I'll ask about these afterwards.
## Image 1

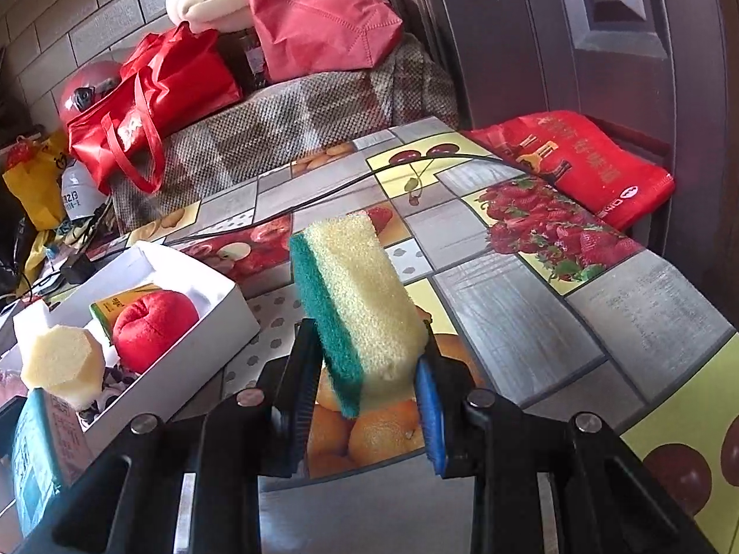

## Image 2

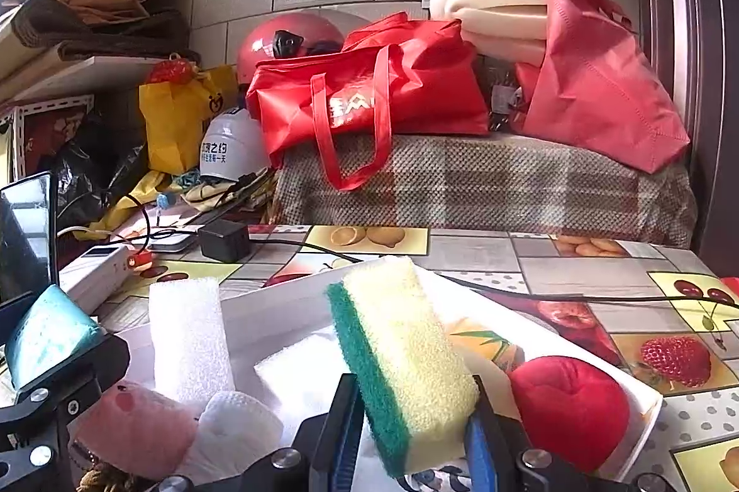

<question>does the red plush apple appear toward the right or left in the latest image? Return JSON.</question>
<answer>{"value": "right"}</answer>
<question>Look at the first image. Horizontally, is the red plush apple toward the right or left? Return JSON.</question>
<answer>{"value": "left"}</answer>
